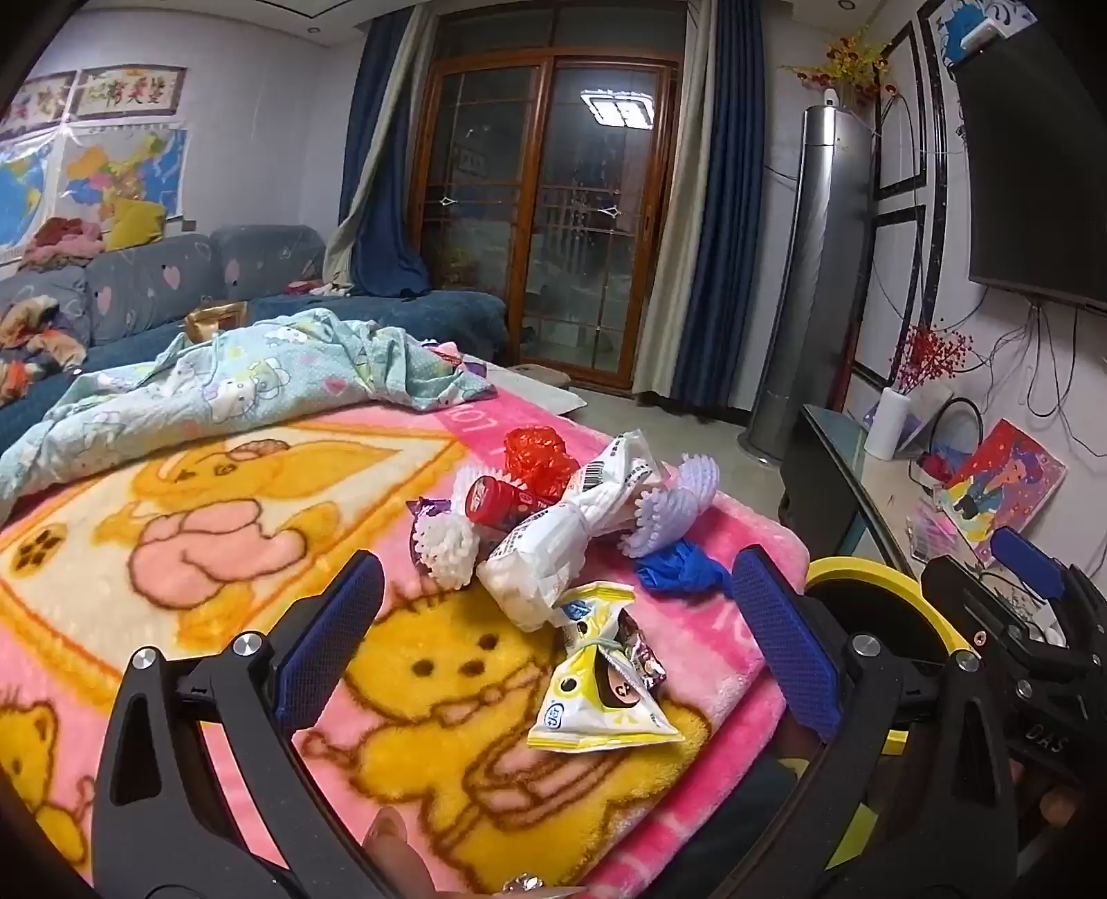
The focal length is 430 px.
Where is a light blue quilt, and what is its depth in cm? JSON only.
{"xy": [290, 366], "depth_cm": 48.9}
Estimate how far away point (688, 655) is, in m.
0.241
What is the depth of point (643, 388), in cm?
228.8
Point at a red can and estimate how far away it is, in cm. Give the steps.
Position in the image: (493, 503)
Edges: (496, 529), (513, 486)
Apparent size = sqrt((513 - 496)^2 + (529 - 486)^2) = 46 px
Actual size: about 3.2 cm
Depth = focal length * actual size / apparent size = 430 * 3.2 / 46 = 29.9 cm
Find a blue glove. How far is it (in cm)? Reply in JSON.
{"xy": [682, 566], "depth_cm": 28.4}
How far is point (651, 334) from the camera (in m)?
2.149
